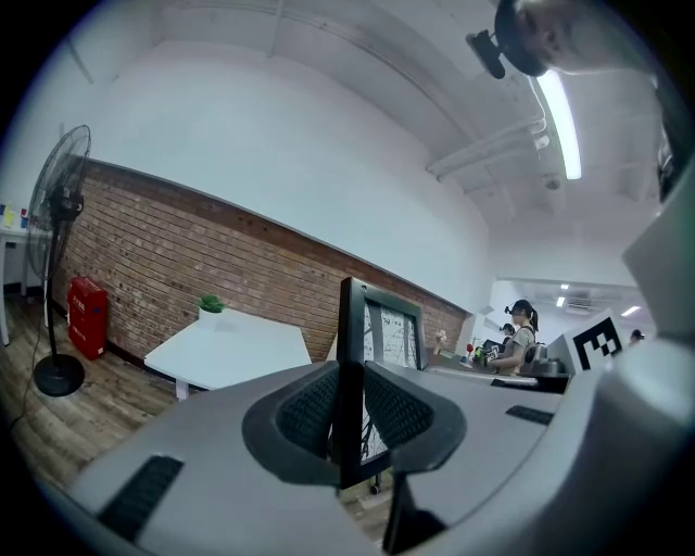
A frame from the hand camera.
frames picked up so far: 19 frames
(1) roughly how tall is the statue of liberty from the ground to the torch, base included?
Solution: about 93 metres
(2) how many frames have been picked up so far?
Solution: 19 frames have been picked up so far.
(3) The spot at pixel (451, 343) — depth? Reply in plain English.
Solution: 226.7 centimeters.
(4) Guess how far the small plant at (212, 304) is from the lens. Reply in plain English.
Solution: Depth: 60.1 centimeters.
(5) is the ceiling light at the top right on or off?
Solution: it's on.
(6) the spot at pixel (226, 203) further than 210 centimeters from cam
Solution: no
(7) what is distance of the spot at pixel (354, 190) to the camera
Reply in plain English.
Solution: 122.2 centimeters, roughly.
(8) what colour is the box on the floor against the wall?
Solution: red
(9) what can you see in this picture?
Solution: there's a standing fan, a red box, a white table with a potted plant, a black frame held in the gripper, a brick wall and some people.
